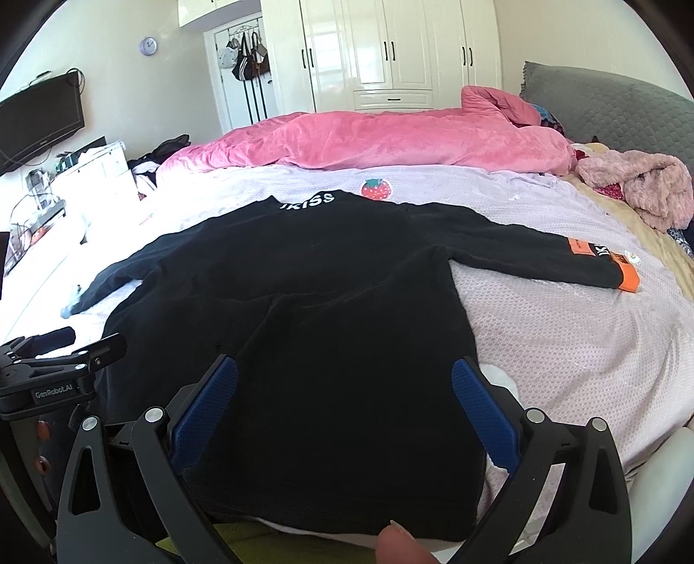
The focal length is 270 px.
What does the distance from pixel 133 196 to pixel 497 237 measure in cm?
199.2

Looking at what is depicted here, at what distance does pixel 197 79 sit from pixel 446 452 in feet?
12.132

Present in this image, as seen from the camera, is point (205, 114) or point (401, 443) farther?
point (205, 114)

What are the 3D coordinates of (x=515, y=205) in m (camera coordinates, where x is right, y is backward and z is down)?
(0.313, -0.398, -0.146)

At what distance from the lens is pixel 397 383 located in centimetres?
17.9

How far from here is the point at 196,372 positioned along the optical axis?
203mm

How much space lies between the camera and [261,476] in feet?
0.439

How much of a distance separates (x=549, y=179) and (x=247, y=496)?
0.787m

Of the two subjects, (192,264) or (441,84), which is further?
(441,84)

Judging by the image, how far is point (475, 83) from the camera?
1.872 meters

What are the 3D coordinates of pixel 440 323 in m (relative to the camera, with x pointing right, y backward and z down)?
(0.081, -0.212, 0.032)

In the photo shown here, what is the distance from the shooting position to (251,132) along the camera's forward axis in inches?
34.61

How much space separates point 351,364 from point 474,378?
11.9 centimetres

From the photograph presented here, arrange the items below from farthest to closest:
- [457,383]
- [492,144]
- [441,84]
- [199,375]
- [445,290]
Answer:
[441,84]
[492,144]
[445,290]
[199,375]
[457,383]

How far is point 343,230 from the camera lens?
0.364m

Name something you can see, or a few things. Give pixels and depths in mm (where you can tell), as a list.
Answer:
- orange cuff (628, 276)
- pink fluffy garment (642, 186)
- pale lilac sheet (563, 346): 176 mm

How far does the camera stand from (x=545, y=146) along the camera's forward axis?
1.709 ft

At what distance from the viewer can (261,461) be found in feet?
0.466
